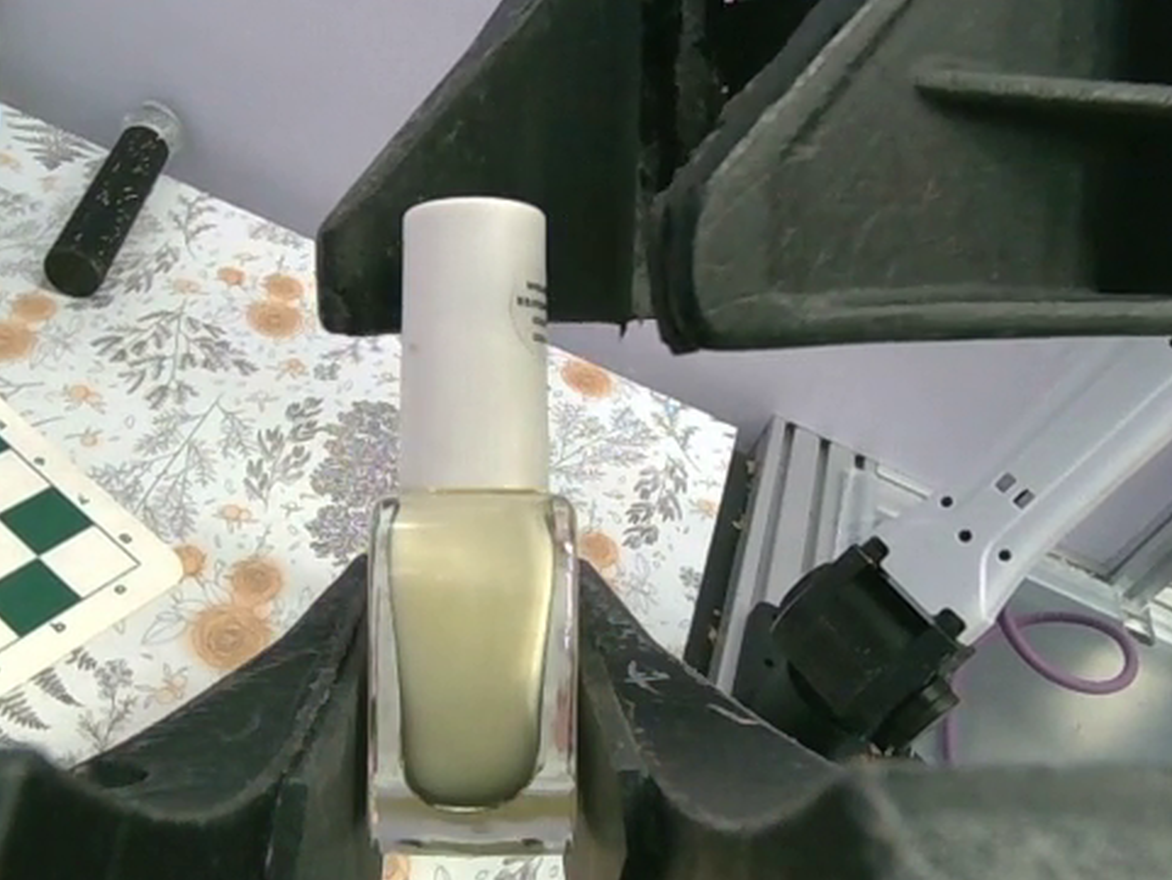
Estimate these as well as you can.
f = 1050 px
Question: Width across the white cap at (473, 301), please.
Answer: 1.5 cm

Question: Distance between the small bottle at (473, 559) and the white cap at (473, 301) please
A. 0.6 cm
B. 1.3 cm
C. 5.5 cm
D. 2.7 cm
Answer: D.

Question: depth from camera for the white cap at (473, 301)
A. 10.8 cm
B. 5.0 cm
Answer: A.

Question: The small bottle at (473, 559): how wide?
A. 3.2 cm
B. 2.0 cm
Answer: B.

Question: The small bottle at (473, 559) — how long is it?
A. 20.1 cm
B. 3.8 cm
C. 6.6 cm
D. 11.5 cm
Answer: C.

